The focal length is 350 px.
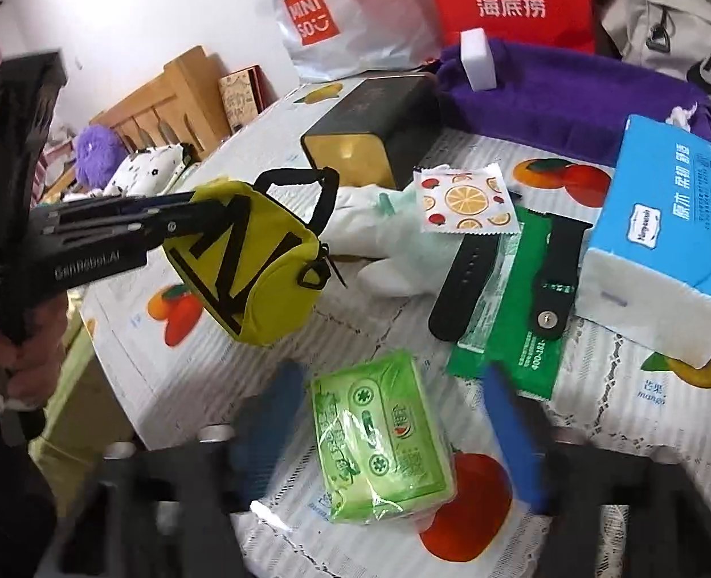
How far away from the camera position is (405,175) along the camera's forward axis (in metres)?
0.27

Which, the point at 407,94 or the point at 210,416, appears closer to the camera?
the point at 210,416

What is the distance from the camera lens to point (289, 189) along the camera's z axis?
0.33 metres

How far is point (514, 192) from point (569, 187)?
46 millimetres

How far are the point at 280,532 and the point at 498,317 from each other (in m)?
0.16

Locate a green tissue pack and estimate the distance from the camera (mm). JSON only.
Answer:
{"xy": [379, 441], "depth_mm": 135}

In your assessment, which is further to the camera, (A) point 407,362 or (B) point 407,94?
(B) point 407,94

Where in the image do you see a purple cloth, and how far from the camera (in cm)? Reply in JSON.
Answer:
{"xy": [573, 99], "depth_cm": 29.3}

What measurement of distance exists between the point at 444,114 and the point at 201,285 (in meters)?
0.27

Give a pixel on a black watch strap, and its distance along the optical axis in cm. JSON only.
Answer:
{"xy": [550, 270], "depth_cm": 17.8}

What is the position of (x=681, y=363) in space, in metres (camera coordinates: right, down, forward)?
(0.173, 0.043, 0.124)

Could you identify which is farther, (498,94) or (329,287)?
(498,94)

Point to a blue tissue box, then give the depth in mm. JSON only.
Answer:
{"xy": [670, 236], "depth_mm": 111}

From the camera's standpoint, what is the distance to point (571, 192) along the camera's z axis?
0.22 m

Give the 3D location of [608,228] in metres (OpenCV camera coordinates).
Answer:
(0.116, -0.027, 0.129)

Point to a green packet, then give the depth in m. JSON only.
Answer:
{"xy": [516, 344], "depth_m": 0.162}

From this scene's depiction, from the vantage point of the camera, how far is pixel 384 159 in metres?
0.24

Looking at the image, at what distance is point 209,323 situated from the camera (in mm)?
254

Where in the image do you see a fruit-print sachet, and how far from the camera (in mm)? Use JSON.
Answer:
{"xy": [465, 202], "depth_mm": 215}

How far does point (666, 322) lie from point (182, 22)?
1.23m

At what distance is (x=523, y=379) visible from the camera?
0.502ft

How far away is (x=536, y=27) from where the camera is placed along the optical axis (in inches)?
12.73

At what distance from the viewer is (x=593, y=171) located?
0.738 feet
